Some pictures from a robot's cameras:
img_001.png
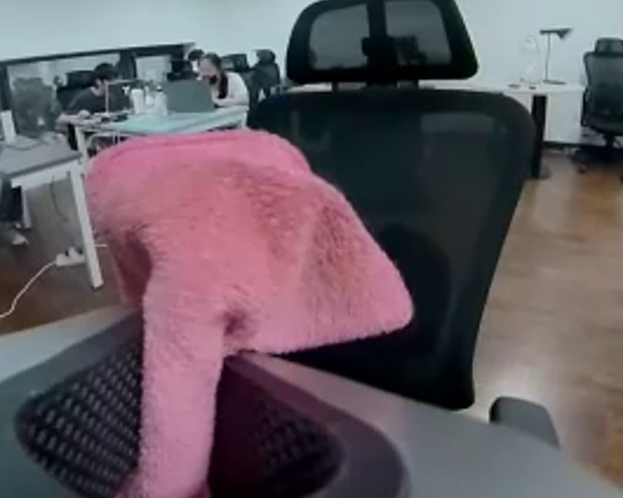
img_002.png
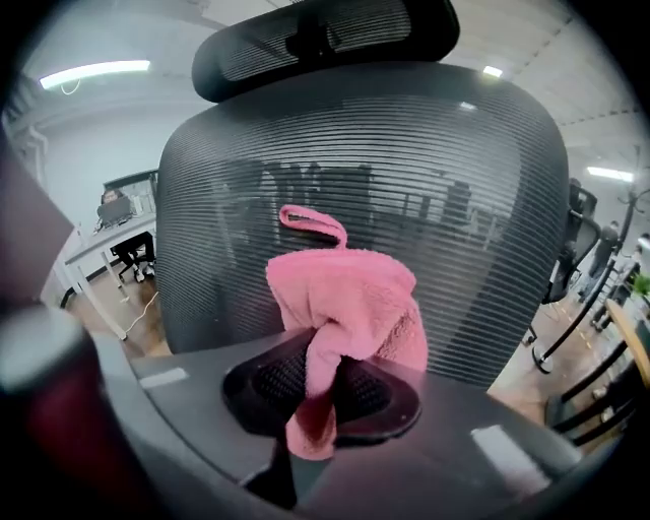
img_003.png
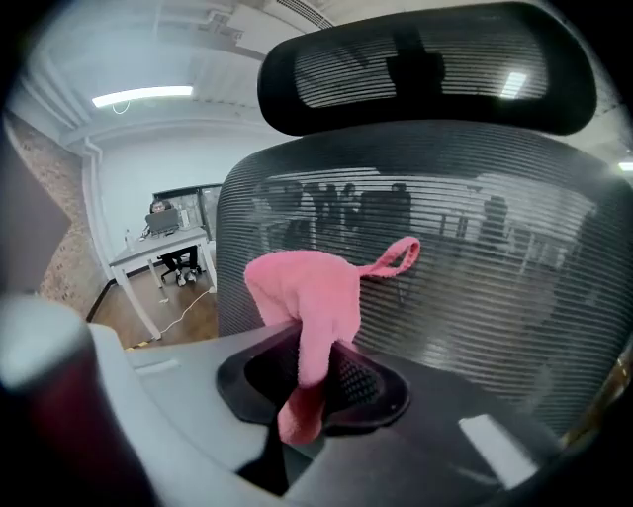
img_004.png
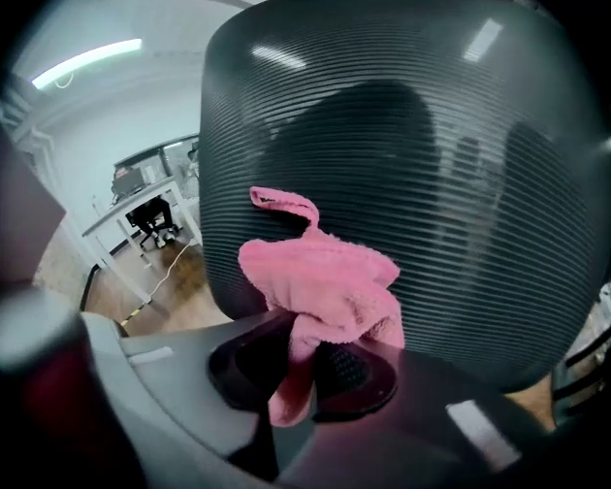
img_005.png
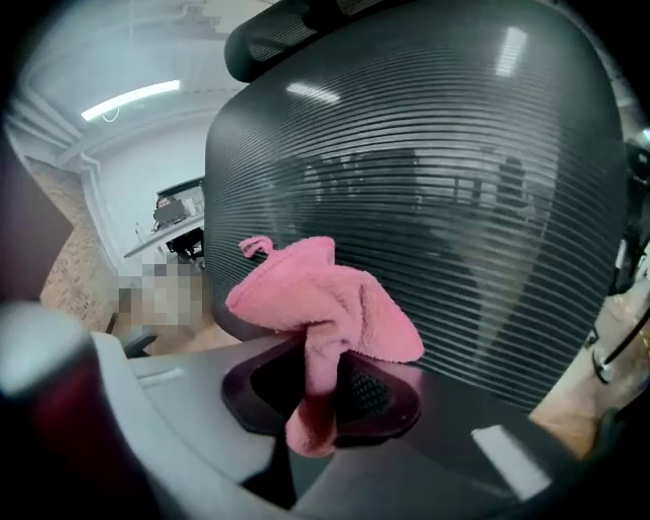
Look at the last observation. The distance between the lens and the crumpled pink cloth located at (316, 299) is eight centimetres.
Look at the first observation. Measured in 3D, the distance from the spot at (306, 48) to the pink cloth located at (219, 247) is sixty-two centimetres.
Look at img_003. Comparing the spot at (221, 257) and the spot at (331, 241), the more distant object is the spot at (221, 257).
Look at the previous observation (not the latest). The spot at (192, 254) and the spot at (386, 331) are one hundred sixty-eight centimetres apart.
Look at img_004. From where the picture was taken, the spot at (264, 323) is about seven centimetres away.
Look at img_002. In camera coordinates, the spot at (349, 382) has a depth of eight centimetres.
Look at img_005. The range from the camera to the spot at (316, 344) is eight centimetres.
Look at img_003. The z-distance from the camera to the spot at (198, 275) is one hundred eighty centimetres.
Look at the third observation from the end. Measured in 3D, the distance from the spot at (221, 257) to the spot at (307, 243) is thirteen centimetres.
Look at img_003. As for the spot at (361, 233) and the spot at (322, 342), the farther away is the spot at (361, 233).
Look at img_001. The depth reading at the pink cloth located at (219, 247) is nine centimetres.
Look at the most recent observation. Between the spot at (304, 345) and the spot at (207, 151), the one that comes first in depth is the spot at (304, 345).
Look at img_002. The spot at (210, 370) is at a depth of four centimetres.
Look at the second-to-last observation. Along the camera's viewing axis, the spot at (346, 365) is six centimetres out.
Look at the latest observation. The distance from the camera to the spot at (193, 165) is two hundred thirteen centimetres.
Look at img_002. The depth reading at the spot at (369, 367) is seven centimetres.
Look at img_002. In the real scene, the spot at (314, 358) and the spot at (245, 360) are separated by four centimetres, point to point.
